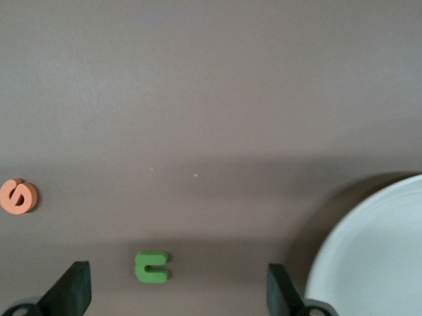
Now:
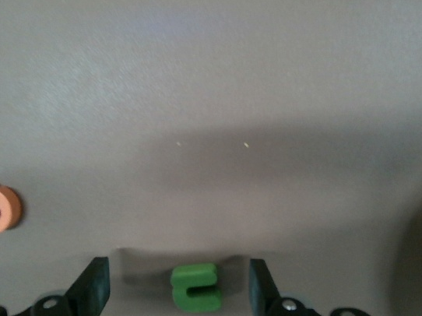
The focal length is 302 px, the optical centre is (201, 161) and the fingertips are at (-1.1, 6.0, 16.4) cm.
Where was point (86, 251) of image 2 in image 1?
[79, 234]
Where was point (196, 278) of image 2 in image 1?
[152, 259]
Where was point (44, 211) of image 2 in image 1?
[54, 202]
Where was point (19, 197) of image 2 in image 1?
[37, 191]
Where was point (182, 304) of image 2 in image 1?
[140, 276]
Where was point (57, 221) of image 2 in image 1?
[61, 210]
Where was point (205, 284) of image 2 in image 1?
[158, 264]
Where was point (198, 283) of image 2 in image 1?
[153, 263]
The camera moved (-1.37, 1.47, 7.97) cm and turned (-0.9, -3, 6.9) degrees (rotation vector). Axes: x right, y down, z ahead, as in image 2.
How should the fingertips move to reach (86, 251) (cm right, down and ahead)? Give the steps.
Match in image 1: (79, 234)
Lens distortion: small
Without the rotation = (79, 234) rotated by (0.9, 3, -6.9) degrees = (107, 241)
Disparity in x = 107 - 86 = 21 px
Pixels from centre = 107 - 201 = -94 px
Depth = (focal length * move right - pixels from centre * move ahead) / disparity = (302 * (-1.37) - (-94) * 7.97) / 21 = (-413.74 - (-749.18)) / 21 = 335.44 / 21 = 16.0 cm
Right of the camera = (x - centre x) * depth / focal length = (86 - 201) * 16.0 / 302 = -6.1 cm
Down from the camera = (y - centre y) * depth / focal length = (251 - 161) * 16.0 / 302 = 4.8 cm
Offset = (right, down, depth) - fingertips = (-6.1, 4.8, 16.0) - (-1.1, 6.0, 16.4) = (-5.0, -1.2, -0.4) cm
Between the fingers? no
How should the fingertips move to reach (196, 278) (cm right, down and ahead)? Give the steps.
Match in image 1: (152, 259)
Lens distortion: small
Without the rotation = (152, 259) rotated by (0.9, 3, -6.9) degrees = (180, 257)
Disparity in y = 257 - 278 = -21 px
Pixels from centre = 257 - 161 = 96 px
Depth = (focal length * move down - pixels from centre * move ahead) / disparity = (302 * 1.47 - 96 * 7.97) / (-21) = (443.94 - 765.12) / (-21) = -321.18 / (-21) = 15.3 cm
Right of the camera = (x - centre x) * depth / focal length = (196 - 201) * 15.3 / 302 = -0.3 cm
Down from the camera = (y - centre y) * depth / focal length = (278 - 161) * 15.3 / 302 = 5.9 cm
Offset = (right, down, depth) - fingertips = (-0.3, 5.9, 15.3) - (-1.1, 6.0, 16.4) = (0.8, -0.1, -1.1) cm
Between the fingers? yes
